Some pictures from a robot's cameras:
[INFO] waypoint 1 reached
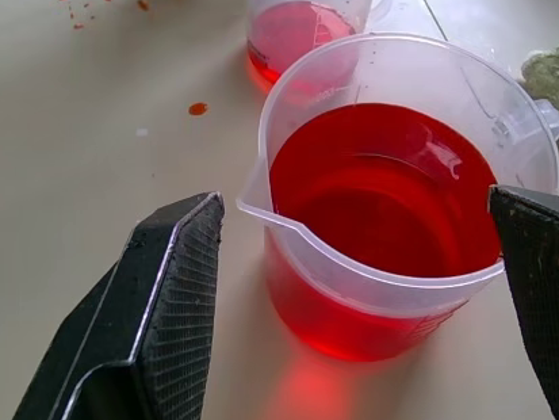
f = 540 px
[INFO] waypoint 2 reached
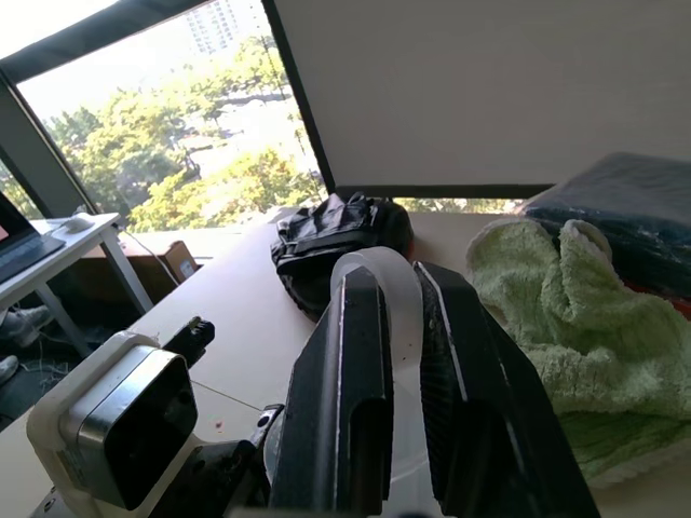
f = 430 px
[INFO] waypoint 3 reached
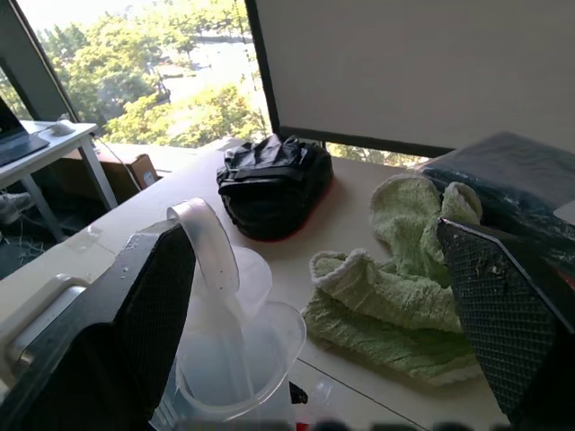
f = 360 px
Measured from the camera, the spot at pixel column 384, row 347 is 0.35 m away.
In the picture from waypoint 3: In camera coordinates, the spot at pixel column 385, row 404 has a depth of 0.32 m.
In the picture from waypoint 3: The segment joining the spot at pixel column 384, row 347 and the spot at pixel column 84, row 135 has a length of 1.18 m.
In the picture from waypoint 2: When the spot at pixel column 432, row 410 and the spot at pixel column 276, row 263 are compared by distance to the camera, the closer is the spot at pixel column 432, row 410.
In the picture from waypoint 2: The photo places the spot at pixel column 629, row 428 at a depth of 0.29 m.
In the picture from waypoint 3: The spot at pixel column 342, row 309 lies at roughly 0.38 m from the camera.
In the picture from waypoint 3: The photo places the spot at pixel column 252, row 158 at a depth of 0.58 m.
